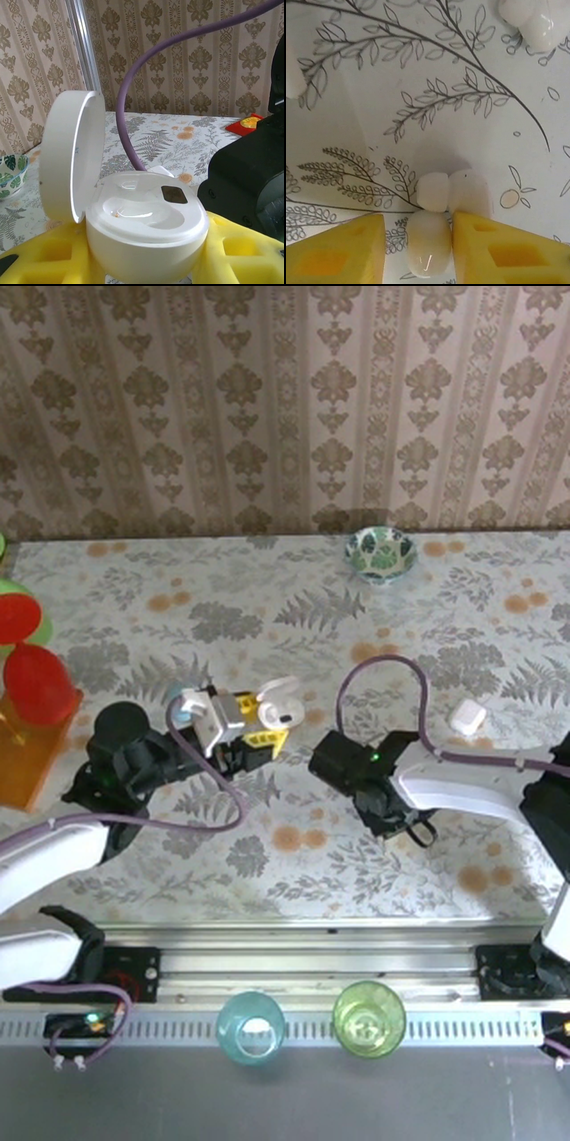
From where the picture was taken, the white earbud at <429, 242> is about 9 centimetres away.
